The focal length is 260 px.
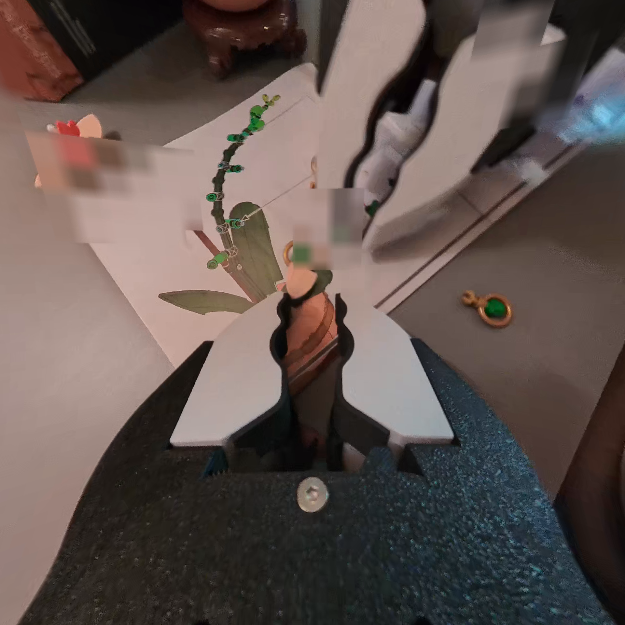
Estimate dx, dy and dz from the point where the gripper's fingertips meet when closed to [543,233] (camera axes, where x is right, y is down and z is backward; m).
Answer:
(0.143, -0.040, -0.019)

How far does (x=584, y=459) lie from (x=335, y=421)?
0.139 meters

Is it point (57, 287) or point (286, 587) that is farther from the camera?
point (57, 287)

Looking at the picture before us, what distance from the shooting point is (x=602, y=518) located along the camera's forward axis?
0.123 metres

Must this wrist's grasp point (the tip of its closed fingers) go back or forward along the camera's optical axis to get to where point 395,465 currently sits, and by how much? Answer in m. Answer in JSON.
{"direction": "back", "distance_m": 0.087}

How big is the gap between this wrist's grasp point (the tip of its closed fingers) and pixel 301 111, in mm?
135

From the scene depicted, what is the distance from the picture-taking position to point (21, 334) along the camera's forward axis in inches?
5.43

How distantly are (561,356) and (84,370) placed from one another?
0.252 meters

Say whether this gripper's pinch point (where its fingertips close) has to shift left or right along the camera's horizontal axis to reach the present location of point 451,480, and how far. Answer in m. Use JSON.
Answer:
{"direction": "right", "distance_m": 0.029}

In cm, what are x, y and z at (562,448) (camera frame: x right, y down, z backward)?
(12.4, 6.8, -13.1)

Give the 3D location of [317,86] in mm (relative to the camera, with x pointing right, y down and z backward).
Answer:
(2, -88, -102)

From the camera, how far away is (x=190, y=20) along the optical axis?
17.4 centimetres

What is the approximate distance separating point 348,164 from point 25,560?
0.718ft

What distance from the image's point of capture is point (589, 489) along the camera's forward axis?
0.414 ft

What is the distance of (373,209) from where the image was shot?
0.162 metres

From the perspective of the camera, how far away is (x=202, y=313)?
143 millimetres

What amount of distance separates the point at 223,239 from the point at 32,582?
0.176 meters

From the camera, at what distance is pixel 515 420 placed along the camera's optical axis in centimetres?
13.4

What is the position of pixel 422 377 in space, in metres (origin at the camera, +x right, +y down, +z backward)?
(0.033, 0.019, -0.078)

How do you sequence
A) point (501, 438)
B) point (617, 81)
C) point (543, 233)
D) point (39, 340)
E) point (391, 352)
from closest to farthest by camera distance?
point (501, 438)
point (391, 352)
point (39, 340)
point (543, 233)
point (617, 81)

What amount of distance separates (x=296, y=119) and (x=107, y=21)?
5.48 inches

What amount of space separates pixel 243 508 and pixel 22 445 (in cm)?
14.9

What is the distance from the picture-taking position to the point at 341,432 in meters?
0.077

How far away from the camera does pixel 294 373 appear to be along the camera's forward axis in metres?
0.135

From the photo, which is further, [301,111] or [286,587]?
[301,111]

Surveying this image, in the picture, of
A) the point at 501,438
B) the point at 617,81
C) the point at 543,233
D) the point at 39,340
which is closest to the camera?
the point at 501,438

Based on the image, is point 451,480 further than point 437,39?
No
